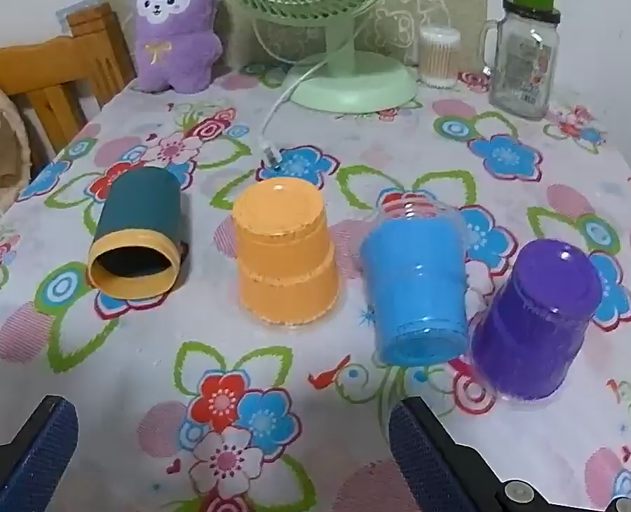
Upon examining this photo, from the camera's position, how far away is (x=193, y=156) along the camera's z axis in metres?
0.44

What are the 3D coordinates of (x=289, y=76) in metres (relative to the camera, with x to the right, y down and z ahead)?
(-0.027, -0.239, 0.542)

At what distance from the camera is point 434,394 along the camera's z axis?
0.805ft

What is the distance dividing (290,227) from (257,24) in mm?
495

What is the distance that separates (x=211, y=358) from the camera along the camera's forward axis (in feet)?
0.88

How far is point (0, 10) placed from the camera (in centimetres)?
54.8

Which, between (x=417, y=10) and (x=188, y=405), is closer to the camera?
(x=188, y=405)

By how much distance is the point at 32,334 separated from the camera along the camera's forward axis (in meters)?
0.28

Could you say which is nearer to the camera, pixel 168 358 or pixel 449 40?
pixel 168 358

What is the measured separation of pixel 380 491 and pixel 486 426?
0.07 metres

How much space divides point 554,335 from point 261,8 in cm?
40.7

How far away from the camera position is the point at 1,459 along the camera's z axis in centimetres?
6.7

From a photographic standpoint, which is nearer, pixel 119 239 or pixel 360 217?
pixel 119 239

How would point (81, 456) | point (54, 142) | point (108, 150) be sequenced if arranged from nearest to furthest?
point (81, 456) < point (108, 150) < point (54, 142)

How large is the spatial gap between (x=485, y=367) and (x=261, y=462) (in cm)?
14.2

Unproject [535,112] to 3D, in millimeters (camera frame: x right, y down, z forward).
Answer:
(280, -178, 468)

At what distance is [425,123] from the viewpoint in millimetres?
467

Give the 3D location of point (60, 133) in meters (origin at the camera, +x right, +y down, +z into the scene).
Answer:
(-0.493, -0.256, 0.724)

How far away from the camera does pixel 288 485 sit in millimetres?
210

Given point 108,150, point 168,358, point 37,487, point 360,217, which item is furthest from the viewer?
point 108,150

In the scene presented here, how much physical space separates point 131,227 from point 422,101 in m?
0.39

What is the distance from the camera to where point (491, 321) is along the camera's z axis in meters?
0.23

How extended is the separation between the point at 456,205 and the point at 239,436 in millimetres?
261
